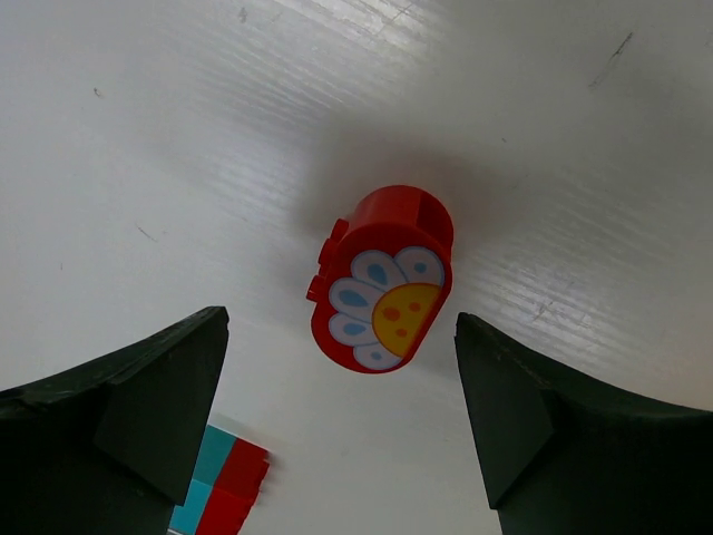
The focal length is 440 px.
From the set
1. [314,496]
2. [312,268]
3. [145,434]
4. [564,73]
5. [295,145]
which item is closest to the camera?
[145,434]

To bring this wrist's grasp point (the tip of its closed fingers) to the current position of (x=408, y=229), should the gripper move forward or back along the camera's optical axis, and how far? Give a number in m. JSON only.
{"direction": "back", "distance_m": 0.020}

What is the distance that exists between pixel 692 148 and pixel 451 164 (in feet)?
0.235

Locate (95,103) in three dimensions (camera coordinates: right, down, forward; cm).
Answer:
(-9.9, -6.3, 16.3)

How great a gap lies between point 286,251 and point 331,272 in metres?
0.043

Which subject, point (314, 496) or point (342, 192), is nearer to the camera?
point (342, 192)

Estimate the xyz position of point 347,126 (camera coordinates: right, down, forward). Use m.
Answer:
(-0.003, -0.049, 0.149)

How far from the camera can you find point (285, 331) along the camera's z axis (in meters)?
0.203

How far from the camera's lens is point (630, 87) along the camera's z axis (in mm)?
126

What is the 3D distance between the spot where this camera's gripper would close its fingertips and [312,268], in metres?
0.039

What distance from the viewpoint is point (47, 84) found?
163mm

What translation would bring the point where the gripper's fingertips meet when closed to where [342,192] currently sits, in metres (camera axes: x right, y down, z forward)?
(0.001, -0.046, 0.012)

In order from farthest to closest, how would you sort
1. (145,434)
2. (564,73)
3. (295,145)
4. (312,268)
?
(312,268), (295,145), (564,73), (145,434)

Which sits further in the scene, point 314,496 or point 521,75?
point 314,496

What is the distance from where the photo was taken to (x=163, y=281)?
0.663ft

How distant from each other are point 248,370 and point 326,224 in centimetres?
9.6

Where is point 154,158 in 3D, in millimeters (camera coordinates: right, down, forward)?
(-79, -44, 170)

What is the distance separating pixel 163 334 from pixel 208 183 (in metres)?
0.076

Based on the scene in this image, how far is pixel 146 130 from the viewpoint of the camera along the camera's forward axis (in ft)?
0.540

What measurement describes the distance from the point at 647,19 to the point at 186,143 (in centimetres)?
15.2

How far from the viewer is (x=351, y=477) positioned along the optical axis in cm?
25.1

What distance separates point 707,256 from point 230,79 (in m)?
0.173

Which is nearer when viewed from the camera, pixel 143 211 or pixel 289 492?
pixel 143 211

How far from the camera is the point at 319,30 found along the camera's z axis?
0.135 metres

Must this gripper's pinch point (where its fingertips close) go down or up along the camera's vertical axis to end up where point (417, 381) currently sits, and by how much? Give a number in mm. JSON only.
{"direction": "down", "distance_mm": 34}

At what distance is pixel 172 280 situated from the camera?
201 millimetres

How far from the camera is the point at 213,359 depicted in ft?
0.451
